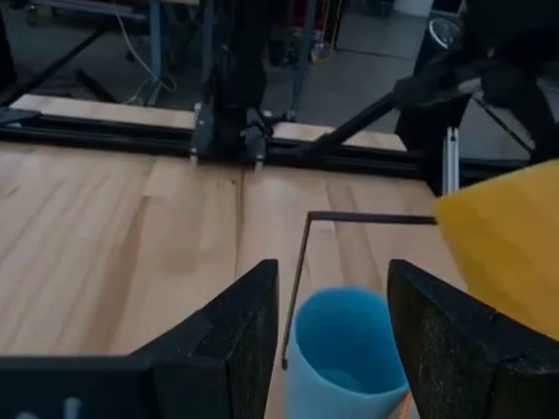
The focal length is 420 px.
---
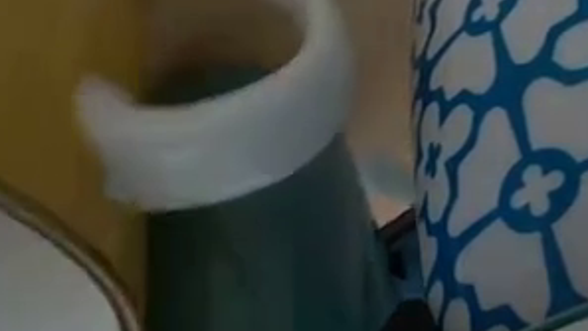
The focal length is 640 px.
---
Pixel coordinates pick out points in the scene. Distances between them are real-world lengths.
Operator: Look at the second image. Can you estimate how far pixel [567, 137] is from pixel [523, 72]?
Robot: About 14 mm
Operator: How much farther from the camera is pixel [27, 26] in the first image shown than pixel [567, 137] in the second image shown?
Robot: 3946 mm
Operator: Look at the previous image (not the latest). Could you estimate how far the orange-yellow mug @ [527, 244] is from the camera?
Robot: About 227 mm
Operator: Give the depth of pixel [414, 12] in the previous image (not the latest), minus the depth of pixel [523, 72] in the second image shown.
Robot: 4919 mm
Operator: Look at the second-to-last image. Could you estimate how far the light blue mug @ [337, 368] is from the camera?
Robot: About 354 mm
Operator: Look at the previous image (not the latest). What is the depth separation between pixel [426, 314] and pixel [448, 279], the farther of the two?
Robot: About 463 mm
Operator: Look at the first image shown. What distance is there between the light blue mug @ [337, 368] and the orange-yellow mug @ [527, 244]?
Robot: About 195 mm
